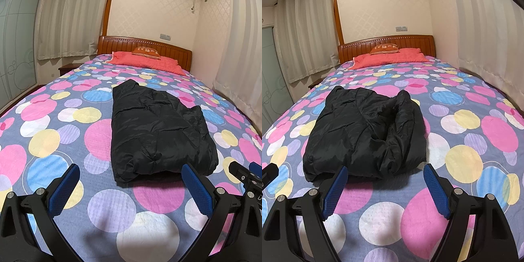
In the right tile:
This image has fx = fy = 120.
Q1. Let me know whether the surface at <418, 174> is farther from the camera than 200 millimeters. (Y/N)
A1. Y.

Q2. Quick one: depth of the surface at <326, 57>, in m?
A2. 1.503 meters.

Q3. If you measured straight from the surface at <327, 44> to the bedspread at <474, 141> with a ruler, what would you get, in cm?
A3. 213.6 centimeters.

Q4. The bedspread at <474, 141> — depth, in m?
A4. 0.290 meters.

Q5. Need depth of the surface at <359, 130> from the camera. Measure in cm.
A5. 20.6 centimeters.

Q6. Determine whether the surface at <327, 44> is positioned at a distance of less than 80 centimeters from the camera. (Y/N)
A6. N.

